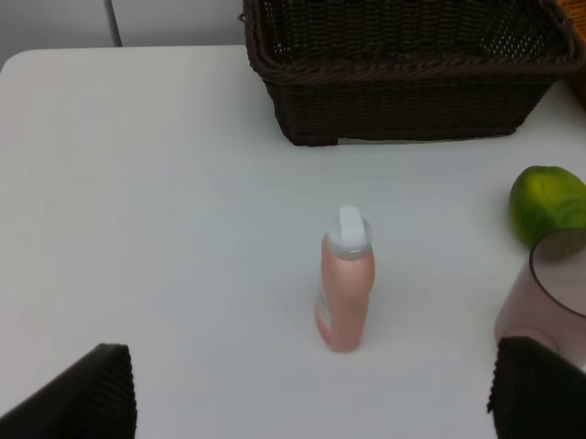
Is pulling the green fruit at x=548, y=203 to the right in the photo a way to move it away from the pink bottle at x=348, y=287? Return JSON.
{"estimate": "yes"}

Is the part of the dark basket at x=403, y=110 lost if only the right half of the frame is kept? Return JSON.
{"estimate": "no"}

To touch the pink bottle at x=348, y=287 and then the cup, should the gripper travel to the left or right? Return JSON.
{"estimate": "right"}

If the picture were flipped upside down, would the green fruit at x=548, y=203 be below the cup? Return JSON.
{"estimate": "yes"}

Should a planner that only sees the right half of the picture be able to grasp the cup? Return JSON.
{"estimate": "yes"}

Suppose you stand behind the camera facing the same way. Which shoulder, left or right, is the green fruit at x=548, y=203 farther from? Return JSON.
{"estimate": "left"}

